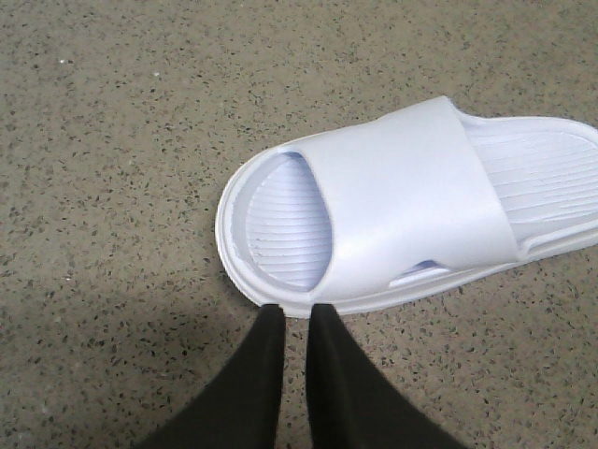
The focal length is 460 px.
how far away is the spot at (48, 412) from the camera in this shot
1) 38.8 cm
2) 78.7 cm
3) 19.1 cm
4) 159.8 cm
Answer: 3
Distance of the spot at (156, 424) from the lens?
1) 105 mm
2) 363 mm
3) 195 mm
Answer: 3
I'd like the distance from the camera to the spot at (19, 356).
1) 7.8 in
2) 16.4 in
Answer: 1
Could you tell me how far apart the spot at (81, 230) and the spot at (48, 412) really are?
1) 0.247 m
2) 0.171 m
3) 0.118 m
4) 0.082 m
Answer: 4
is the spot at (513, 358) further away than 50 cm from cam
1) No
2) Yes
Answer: 1
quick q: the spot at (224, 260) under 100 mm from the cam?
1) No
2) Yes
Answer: 1
